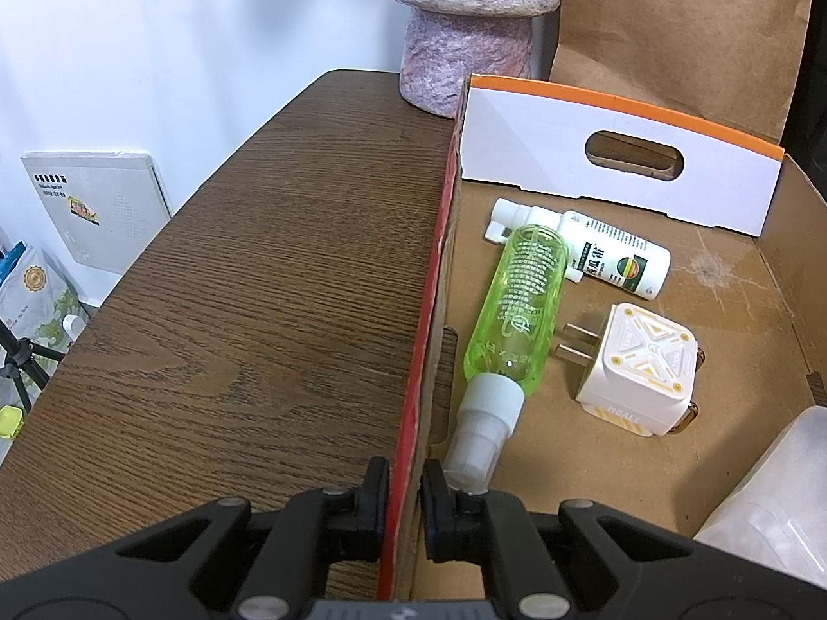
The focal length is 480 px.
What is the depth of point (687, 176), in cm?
26.2
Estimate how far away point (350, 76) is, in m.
0.419
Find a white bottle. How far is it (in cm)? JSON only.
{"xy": [602, 250], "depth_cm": 22.8}
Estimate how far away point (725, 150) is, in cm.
24.2
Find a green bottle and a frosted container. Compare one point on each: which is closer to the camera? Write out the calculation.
Green bottle: pixel (509, 343), depth ≈ 18.6 cm
Frosted container: pixel (799, 514), depth ≈ 12.7 cm
Depths: 12.7 < 18.6
Closer to the camera: frosted container
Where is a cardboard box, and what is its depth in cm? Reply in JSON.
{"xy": [788, 314], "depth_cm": 23.6}
